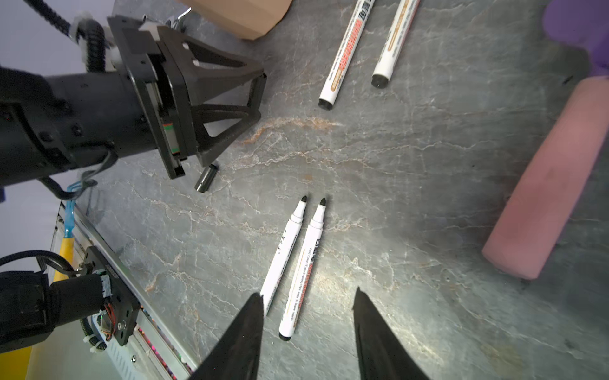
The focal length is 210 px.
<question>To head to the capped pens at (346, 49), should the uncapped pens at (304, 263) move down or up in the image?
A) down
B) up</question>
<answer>B</answer>
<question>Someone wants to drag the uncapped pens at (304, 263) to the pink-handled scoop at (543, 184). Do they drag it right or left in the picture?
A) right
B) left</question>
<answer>A</answer>
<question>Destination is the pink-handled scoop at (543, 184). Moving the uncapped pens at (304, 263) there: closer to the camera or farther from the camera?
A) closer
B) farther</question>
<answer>A</answer>
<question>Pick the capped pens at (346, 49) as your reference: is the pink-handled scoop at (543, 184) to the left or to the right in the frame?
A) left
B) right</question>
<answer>B</answer>
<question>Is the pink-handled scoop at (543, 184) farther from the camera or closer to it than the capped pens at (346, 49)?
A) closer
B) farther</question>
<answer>A</answer>
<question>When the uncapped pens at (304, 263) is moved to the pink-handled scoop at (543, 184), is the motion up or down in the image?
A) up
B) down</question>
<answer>A</answer>
